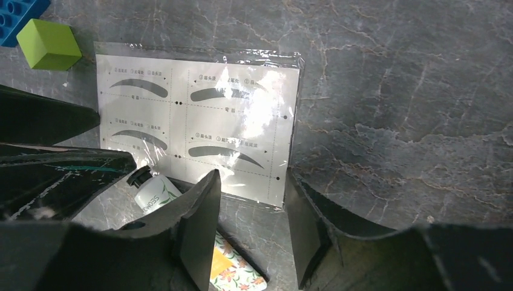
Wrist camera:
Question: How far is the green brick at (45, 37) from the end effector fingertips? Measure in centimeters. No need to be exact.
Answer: approximately 17cm

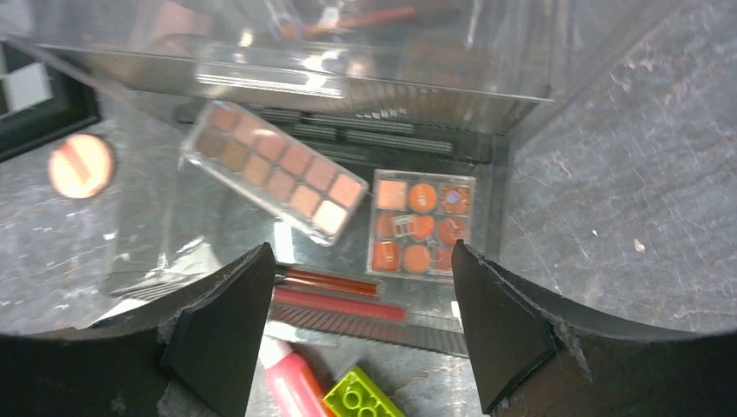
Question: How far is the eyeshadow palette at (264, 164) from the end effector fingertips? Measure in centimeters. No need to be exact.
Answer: approximately 15cm

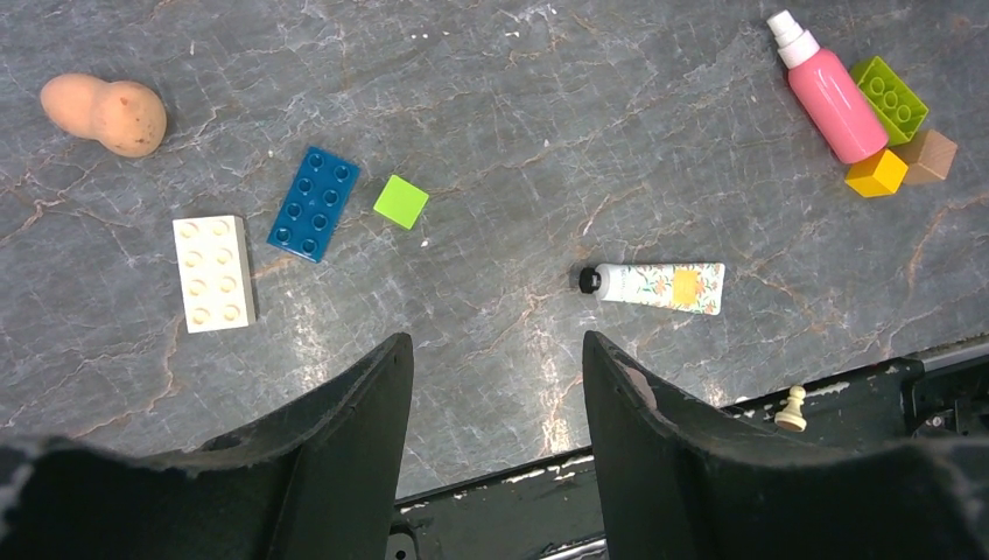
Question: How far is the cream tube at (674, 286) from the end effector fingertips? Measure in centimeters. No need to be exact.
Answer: approximately 24cm

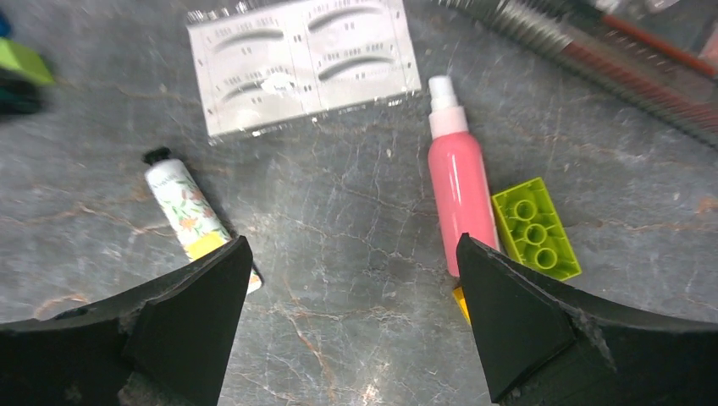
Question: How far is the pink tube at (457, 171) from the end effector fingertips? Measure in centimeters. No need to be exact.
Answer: approximately 10cm

